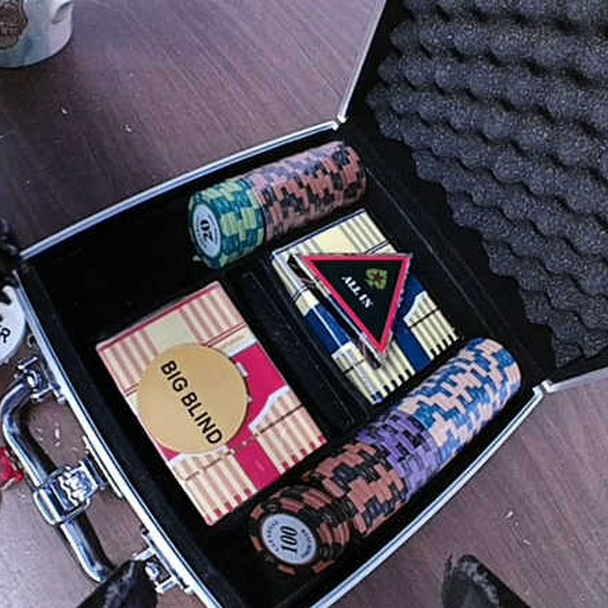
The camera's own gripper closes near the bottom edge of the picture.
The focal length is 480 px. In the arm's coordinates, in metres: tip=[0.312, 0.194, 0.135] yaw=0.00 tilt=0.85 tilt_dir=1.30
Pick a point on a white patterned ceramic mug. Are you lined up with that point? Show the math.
White patterned ceramic mug: pixel (21, 34)
Where the gripper would land if lowered vertically: (231, 554)
Gap right in the picture ≈ -0.162 m
Gap up in the picture ≈ 0.292 m
Picture right, in the arm's axes = (cos(yaw), sin(yaw)) = (cos(0.00), sin(0.00)) = (1.000, 0.000)
Picture up, in the arm's axes = (-sin(yaw), cos(yaw)) = (0.000, 1.000)
Move = gap right × picture right + gap up × picture up = -0.162 × (1.000, 0.000) + 0.292 × (0.000, 1.000) = (-0.162, 0.292) m
New position = tip + move = (0.312, 0.194) + (-0.162, 0.292) = (0.150, 0.486) m
Distance to move = √((-0.162)² + 0.292²) = 0.334 m
Lined up (within 0.02 m)? 0.334 ≥ 0.02, so no
